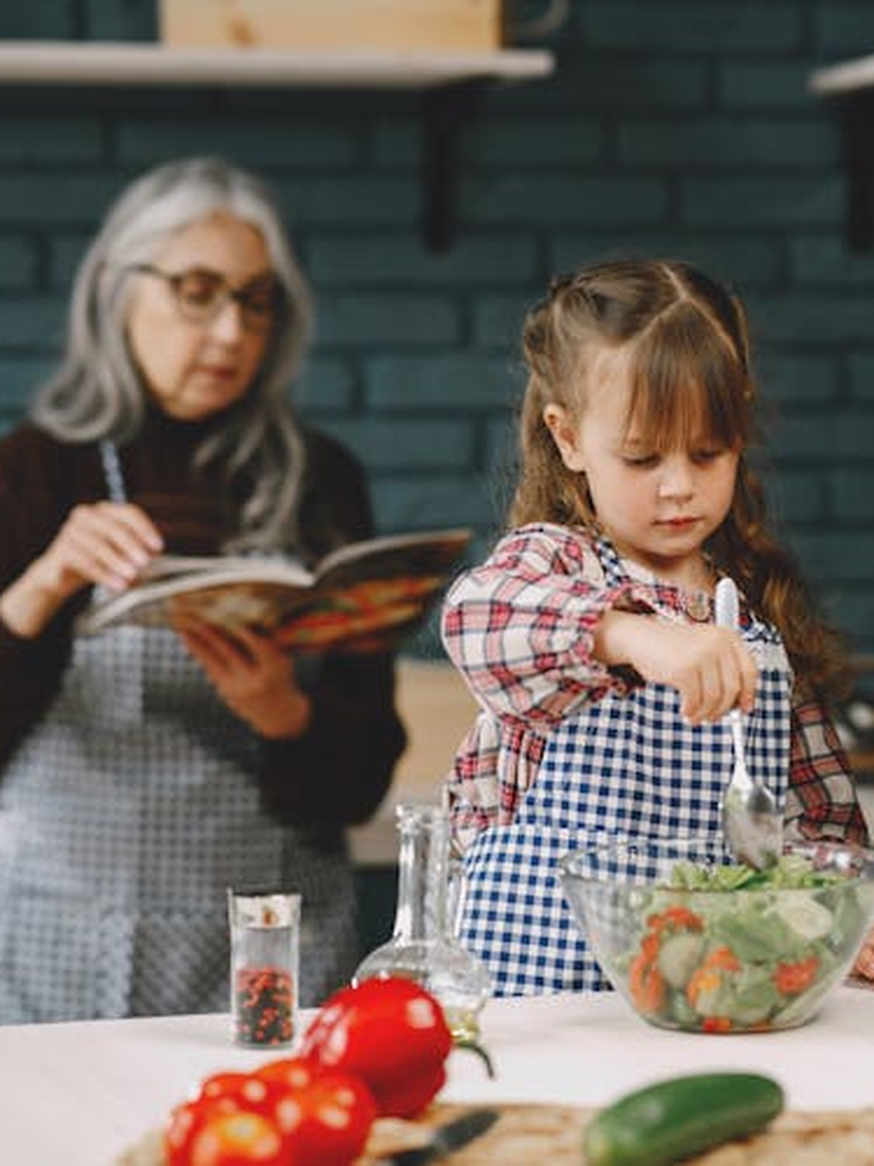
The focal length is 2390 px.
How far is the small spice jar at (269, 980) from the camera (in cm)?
172.9
